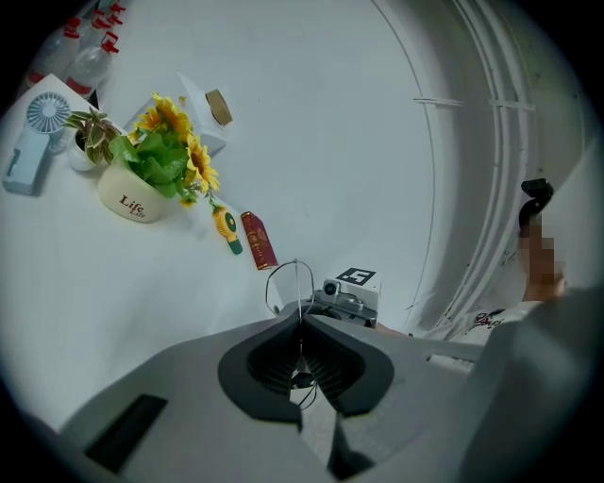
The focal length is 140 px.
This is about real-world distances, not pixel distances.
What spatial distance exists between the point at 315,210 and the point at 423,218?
104.3 centimetres

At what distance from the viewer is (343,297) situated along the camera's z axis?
19.1 centimetres

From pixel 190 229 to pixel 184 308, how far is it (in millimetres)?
192

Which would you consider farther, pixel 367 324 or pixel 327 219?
pixel 327 219

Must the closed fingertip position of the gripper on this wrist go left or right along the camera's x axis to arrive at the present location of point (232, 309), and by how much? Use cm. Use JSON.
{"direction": "left", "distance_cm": 19.3}

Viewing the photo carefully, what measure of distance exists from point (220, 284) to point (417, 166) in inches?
54.65

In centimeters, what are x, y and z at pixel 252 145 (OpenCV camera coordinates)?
(-26.1, -52.1, 64.9)

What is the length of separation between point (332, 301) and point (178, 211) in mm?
387

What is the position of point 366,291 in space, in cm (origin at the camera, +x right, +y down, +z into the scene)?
(8.9, 6.7, 18.1)

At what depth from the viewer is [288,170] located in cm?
74.3

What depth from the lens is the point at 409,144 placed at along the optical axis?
29.31 inches

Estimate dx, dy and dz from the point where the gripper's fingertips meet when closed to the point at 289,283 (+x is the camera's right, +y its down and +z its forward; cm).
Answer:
(-10.6, 26.4, 98.9)

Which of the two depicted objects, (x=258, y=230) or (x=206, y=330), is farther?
(x=258, y=230)

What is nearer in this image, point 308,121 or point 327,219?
point 308,121

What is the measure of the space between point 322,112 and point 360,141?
10.85 inches

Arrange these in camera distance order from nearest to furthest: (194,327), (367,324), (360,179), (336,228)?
(367,324)
(194,327)
(360,179)
(336,228)

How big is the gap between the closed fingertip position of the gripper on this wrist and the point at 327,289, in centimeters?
10.8

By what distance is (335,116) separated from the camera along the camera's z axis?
62.9 centimetres

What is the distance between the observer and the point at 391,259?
1210 mm

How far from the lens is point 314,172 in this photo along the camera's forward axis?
76.8cm

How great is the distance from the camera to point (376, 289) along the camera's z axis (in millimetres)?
179

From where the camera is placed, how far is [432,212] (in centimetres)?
105.5

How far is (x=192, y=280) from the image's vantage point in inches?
9.95

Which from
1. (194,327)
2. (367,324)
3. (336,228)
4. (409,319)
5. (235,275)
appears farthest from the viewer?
(409,319)

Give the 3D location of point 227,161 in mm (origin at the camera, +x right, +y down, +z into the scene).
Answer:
(-401, -446, 663)

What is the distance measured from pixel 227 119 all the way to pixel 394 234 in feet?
4.404

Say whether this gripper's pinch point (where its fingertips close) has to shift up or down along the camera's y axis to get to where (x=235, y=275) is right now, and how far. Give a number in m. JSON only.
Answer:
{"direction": "down", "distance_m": 0.051}
